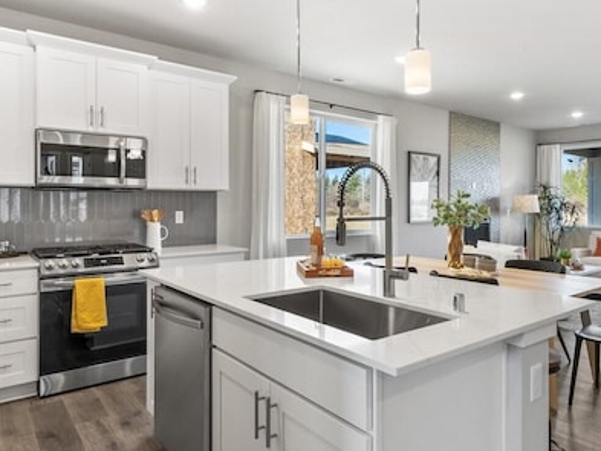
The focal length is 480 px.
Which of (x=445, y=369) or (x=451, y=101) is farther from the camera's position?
(x=451, y=101)

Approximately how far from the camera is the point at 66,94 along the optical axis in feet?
11.3

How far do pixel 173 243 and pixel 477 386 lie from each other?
3383 millimetres

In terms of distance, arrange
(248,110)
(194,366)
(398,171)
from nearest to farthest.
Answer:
(194,366) < (248,110) < (398,171)

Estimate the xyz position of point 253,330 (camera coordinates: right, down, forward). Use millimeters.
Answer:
(-167, 374, 1749)

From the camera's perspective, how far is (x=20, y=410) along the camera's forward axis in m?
3.11

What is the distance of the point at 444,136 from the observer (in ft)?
22.4

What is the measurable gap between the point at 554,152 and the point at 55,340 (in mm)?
8386

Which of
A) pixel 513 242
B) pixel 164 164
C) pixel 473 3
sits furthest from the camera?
pixel 513 242

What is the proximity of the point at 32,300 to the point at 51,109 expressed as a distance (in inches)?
51.7

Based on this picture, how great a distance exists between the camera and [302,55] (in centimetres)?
437

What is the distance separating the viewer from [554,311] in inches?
66.3

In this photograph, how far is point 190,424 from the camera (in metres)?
2.17

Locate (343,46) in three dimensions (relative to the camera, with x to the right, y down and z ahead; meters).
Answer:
(0.38, -1.59, 4.09)

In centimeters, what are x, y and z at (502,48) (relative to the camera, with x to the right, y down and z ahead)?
(181, -159, 408)

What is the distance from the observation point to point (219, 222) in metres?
4.64

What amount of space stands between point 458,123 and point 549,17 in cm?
370

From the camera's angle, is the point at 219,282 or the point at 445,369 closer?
the point at 445,369

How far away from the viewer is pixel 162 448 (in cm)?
260

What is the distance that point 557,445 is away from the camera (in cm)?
247

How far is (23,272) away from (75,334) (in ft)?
1.71

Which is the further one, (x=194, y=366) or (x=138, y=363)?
(x=138, y=363)

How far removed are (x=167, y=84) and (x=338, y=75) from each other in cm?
194
